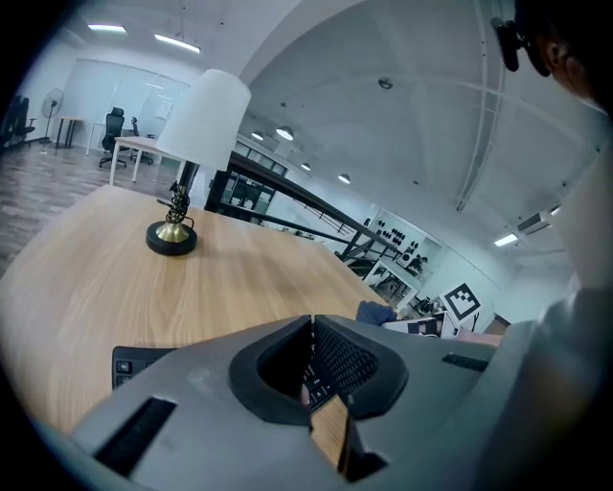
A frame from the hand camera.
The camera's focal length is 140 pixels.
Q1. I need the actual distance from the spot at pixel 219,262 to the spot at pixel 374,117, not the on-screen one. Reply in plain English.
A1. Best guess: 149.0 inches.

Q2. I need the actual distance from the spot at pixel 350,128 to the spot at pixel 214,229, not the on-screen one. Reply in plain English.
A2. Best guess: 166.4 inches.

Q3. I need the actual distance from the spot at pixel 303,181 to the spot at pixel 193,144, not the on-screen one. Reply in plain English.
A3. Best guess: 267.5 inches.

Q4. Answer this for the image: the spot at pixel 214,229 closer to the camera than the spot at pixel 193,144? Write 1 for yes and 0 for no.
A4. 0

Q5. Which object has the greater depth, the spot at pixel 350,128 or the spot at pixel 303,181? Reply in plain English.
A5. The spot at pixel 303,181 sits farther back.

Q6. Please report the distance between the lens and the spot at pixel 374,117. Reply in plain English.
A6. Maybe 92.0 inches.

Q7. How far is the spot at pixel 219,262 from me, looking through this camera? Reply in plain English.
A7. The camera is 12.8 inches from the spot at pixel 219,262.

